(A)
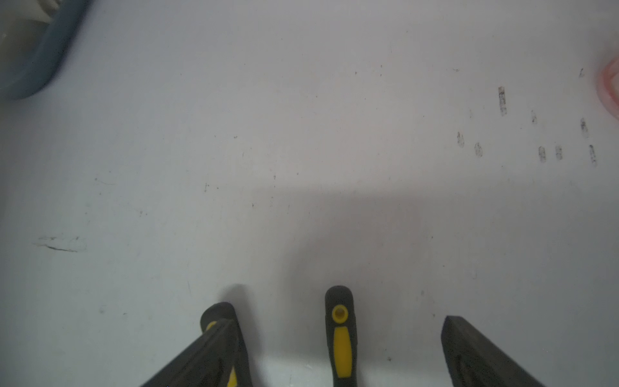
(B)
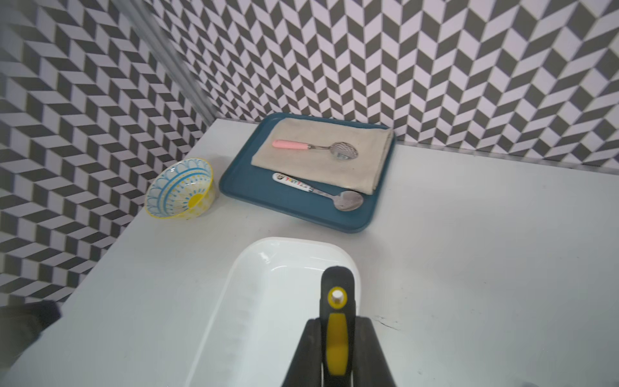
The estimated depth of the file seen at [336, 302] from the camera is 81 millimetres.
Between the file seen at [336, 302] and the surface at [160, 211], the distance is 432 millimetres.
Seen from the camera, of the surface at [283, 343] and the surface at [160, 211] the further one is the surface at [160, 211].
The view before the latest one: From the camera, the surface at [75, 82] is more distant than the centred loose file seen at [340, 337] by 62 millimetres.
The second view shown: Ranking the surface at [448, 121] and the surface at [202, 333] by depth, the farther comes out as the surface at [448, 121].
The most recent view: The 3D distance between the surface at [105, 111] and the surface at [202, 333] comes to 444 millimetres.
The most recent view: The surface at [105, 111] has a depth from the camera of 427 millimetres.
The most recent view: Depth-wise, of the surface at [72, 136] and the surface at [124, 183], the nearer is the surface at [72, 136].
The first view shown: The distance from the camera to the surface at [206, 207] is 142 millimetres.
